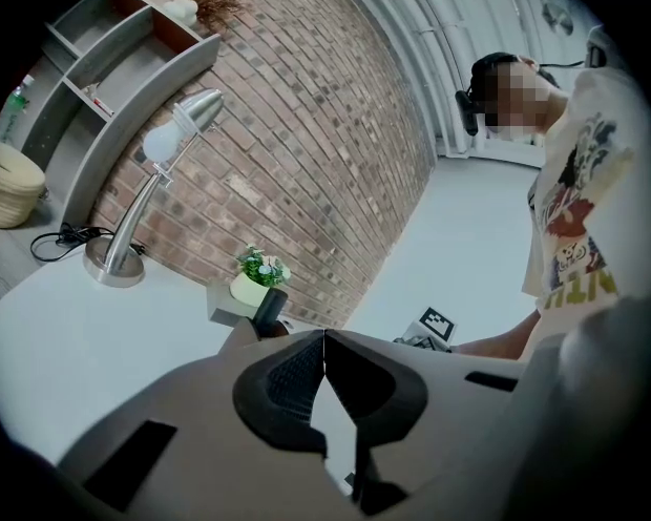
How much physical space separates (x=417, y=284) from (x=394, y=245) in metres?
0.35

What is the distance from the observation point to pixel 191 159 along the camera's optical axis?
322 millimetres

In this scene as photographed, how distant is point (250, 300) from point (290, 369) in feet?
1.55

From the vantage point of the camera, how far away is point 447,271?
0.92m

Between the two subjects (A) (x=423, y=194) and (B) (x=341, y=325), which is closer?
(B) (x=341, y=325)

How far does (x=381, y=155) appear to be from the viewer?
782 millimetres

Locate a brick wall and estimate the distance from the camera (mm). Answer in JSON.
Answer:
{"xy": [303, 125], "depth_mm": 479}

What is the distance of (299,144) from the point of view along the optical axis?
0.50 metres

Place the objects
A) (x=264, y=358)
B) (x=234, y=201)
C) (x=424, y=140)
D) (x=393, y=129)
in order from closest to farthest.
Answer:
(x=264, y=358)
(x=234, y=201)
(x=393, y=129)
(x=424, y=140)

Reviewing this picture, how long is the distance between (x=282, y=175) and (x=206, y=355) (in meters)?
0.57

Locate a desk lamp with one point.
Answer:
[146,188]

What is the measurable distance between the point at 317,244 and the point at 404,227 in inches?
34.53

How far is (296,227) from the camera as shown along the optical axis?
622 millimetres

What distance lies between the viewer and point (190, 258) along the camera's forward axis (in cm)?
41.6

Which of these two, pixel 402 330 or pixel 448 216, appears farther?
pixel 448 216

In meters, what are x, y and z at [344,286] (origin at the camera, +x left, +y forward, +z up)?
(-0.119, 0.964, -0.159)

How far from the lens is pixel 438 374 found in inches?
1.98

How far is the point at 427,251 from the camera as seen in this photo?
1.05 m

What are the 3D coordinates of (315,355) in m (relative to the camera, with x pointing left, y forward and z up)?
(0.006, 0.096, -0.063)
